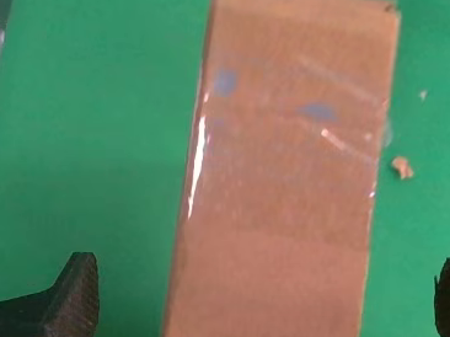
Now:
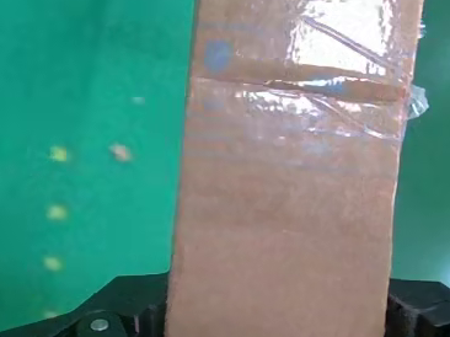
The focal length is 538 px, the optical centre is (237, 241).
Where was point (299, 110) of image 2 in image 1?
moved
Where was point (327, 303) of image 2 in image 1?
moved
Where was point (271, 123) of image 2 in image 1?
moved
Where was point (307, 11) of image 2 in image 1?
moved
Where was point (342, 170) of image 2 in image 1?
moved
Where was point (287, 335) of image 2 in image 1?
moved
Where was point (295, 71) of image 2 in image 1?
moved
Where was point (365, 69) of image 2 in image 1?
moved
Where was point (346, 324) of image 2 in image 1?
moved
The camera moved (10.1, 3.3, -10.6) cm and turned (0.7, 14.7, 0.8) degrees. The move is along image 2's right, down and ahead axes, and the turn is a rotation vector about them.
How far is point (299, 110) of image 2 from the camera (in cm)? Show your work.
Same point in image 1: it moved, so can't triangulate
Depth ≈ 12.1 cm
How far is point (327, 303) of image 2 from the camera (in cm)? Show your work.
Same point in image 1: it moved, so can't triangulate
Depth ≈ 12.5 cm
